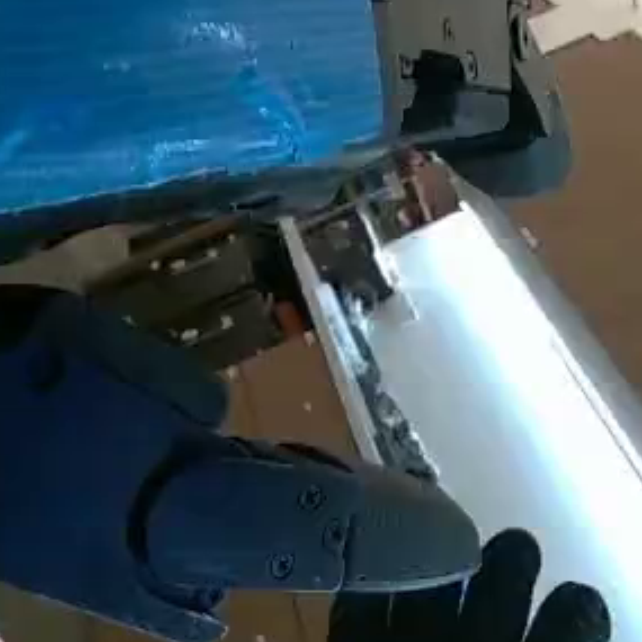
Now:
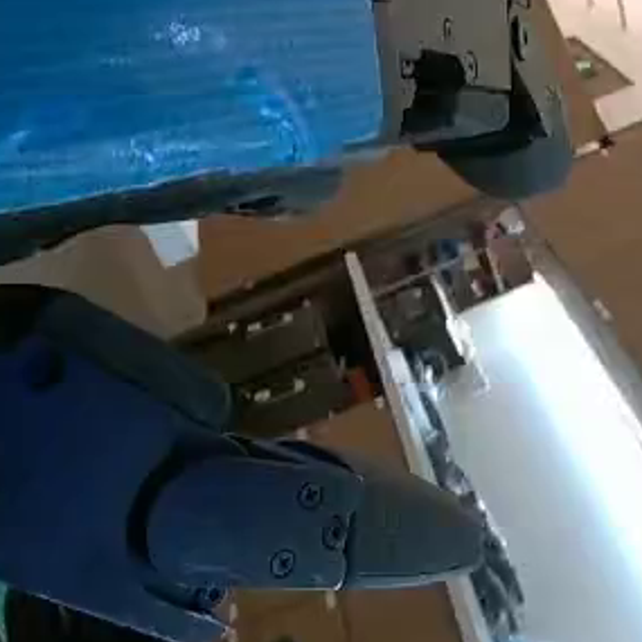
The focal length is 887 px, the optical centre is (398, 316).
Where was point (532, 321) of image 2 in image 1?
[460, 250]
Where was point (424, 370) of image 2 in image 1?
[353, 303]
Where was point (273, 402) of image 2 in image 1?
[201, 340]
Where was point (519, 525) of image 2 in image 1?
[449, 450]
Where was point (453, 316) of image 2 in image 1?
[381, 247]
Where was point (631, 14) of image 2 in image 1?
out of view
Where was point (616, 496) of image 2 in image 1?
[546, 421]
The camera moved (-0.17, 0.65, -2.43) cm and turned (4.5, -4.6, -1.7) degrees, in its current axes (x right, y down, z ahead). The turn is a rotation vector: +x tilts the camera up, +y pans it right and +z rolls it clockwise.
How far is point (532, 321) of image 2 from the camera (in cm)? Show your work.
Same point in image 1: (460, 250)
Lens distortion: small
Corrected for the turn = (460, 250) rotated by (-4.5, 4.6, 1.7) degrees = (533, 322)
Parallax in x = 533 - 532 = 1 px, too small to triangulate
Depth by eye ≈ 331.3 cm
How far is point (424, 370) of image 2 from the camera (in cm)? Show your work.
Same point in image 1: (353, 303)
Lens distortion: small
Corrected for the turn = (353, 303) rotated by (-4.5, 4.6, 1.7) degrees = (424, 372)
Parallax in y = 372 - 370 = 2 px, too small to triangulate
Depth by eye ≈ 318.4 cm
